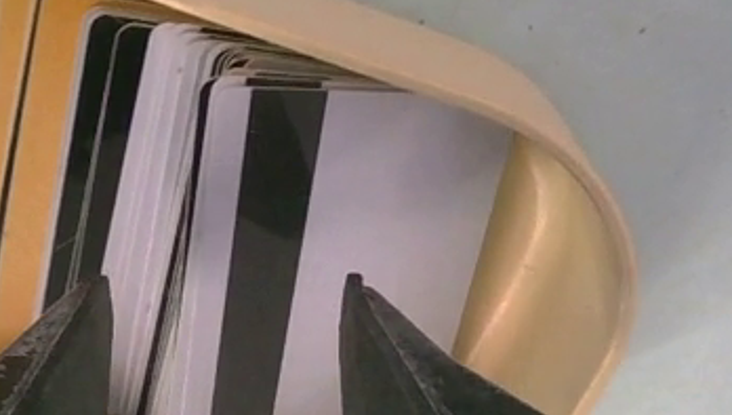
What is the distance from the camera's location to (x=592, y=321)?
0.532 feet

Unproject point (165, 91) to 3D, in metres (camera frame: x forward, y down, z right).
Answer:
(0.154, -0.020, -0.035)

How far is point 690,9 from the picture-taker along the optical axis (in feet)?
0.569

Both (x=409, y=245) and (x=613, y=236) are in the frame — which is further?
(x=409, y=245)

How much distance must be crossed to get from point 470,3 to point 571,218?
44mm

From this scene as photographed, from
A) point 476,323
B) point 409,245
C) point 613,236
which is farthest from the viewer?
point 476,323

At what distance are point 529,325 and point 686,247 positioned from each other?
0.117 ft

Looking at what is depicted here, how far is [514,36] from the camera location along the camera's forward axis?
176 millimetres

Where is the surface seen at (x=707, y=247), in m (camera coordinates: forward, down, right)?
(0.194, 0.008, 0.067)

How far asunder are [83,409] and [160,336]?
0.064m

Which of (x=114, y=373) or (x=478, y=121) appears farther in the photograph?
(x=114, y=373)

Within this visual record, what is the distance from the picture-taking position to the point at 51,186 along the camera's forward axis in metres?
0.163

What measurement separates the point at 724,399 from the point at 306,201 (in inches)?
4.31

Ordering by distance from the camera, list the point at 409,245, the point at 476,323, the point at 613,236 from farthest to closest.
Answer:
the point at 476,323
the point at 409,245
the point at 613,236

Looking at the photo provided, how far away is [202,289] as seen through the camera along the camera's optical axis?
0.164 metres

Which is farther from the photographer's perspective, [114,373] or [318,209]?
[114,373]

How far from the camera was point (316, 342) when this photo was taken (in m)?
0.173

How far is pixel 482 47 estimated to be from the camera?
177mm

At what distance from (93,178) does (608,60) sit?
0.323 feet

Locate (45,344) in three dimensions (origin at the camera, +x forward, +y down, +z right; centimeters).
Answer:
(10.7, 1.7, -3.9)

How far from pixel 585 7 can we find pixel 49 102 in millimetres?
99

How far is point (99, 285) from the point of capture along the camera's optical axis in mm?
138

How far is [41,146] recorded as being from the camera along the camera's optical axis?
15.9 centimetres
